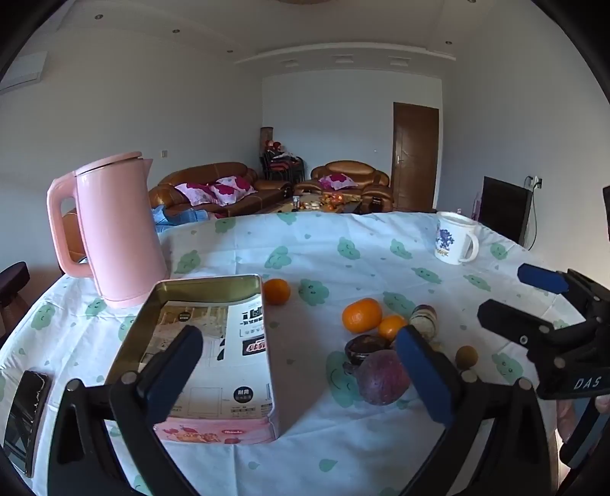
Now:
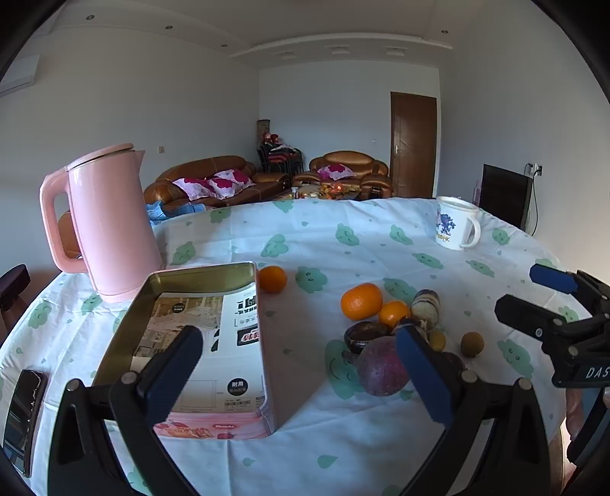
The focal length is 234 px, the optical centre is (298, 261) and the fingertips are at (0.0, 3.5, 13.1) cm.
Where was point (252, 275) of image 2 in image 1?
[257, 287]
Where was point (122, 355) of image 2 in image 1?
[129, 362]
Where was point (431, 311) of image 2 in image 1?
[427, 325]
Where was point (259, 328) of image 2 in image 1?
[265, 339]
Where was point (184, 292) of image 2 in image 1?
[190, 301]
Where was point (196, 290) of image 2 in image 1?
[202, 300]
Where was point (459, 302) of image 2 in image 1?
[456, 316]
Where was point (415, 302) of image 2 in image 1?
[413, 317]
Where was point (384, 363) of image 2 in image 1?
[382, 375]
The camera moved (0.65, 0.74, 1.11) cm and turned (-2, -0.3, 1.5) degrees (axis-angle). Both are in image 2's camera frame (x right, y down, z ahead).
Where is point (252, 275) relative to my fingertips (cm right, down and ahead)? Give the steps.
Same point in image 1: (257, 287)
Lens distortion: small
Without the rotation = (257, 287) rotated by (2, 0.3, -1.5) degrees = (259, 280)
Disparity in x = 259 - 252 = 7 px, too small to triangulate
Depth ≈ 29.2 cm
Right of the camera ≈ -5.9 cm
Down from the camera ≈ 1.9 cm
From the fingertips = (right, down, depth) - fingertips = (-5.9, 1.9, 29.2) - (0.0, 3.5, 13.1) = (-5.9, -1.6, 16.1) cm
Between the fingers? no
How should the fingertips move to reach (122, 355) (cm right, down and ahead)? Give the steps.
Same point in image 1: (129, 362)
Lens distortion: too large to triangulate
Depth ≈ 17.0 cm
Right of the camera ≈ -17.6 cm
Down from the camera ≈ 9.5 cm
From the fingertips = (right, down, depth) - fingertips = (-17.6, 9.5, 17.0) - (0.0, 3.5, 13.1) = (-17.6, 6.0, 3.9) cm
Between the fingers? no
